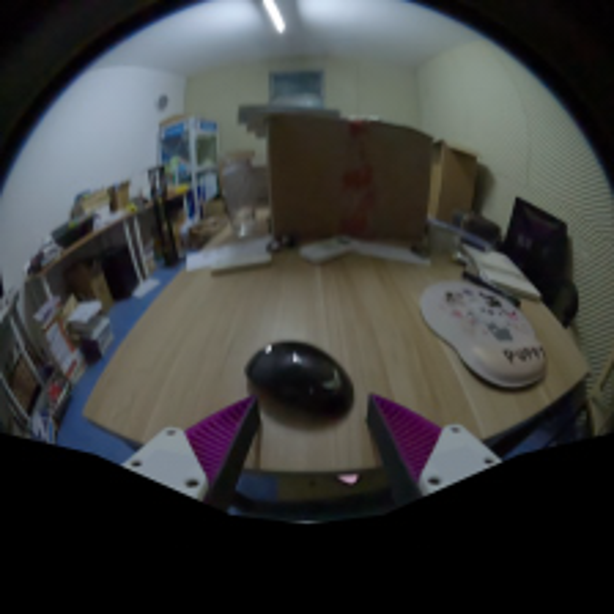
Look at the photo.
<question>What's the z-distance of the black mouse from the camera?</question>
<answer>201 mm</answer>
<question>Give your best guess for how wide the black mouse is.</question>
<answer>56 mm</answer>
